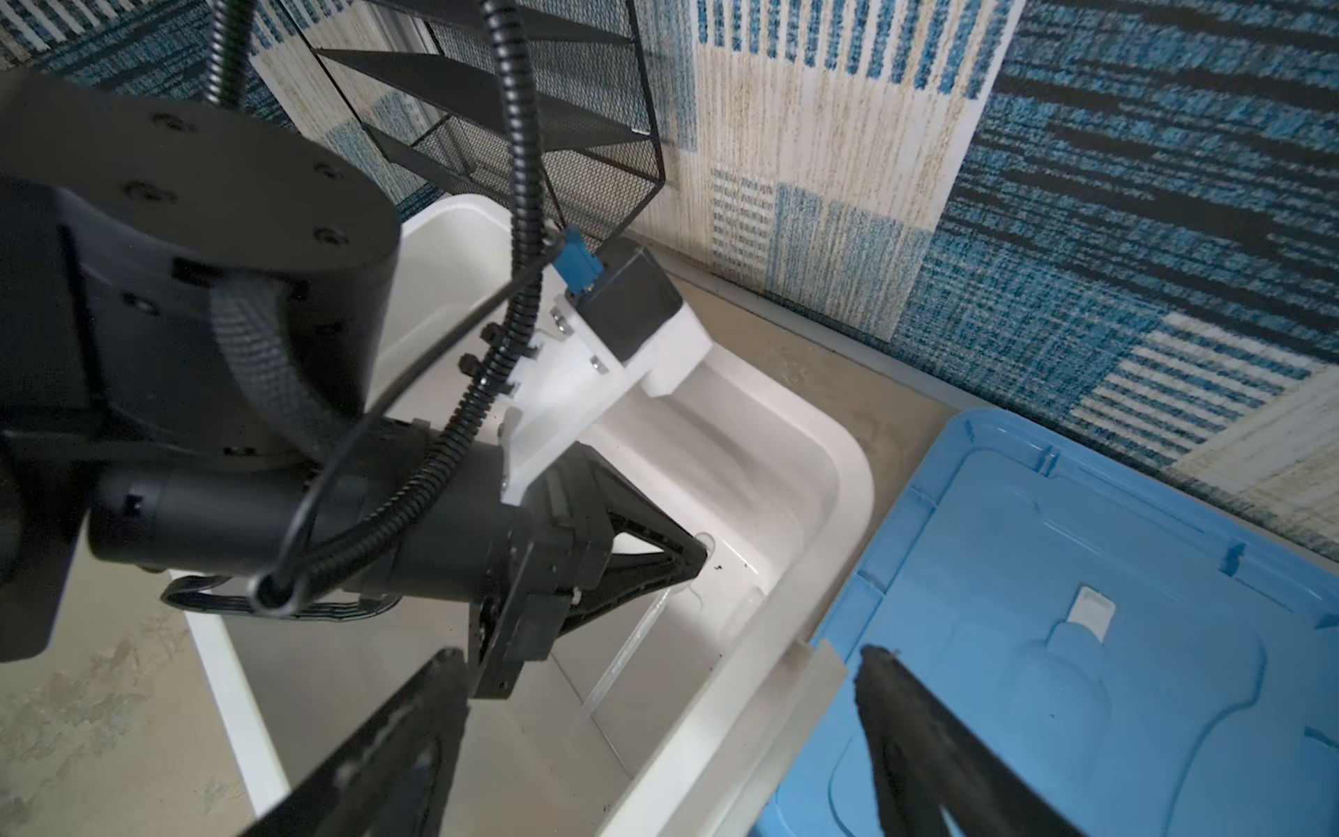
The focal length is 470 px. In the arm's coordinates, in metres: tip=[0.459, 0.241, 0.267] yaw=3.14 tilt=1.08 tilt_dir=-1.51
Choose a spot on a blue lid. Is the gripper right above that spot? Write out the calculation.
Blue lid: at (1123, 635)
Going straight down, the gripper lands at: (686, 713)
Error right in the picture: about 0.257 m
Error up in the picture: about 0.044 m
Picture right, in the arm's axes = (cos(yaw), sin(yaw)) = (cos(3.14), sin(3.14)) = (-1.000, 0.002)
Picture up, in the arm's axes = (-sin(yaw), cos(yaw)) = (-0.002, -1.000)
Move = error right * picture right + error up * picture up = 0.257 * (-1.000, 0.002) + 0.044 * (-0.002, -1.000) = (-0.257, -0.043) m
New position = tip + move = (0.459, 0.241) + (-0.257, -0.043) = (0.202, 0.198) m
Distance to move = sqrt((-0.257)^2 + (-0.043)^2) = 0.261 m
Lined up (within 0.02 m)? 0.261 >= 0.02, so no
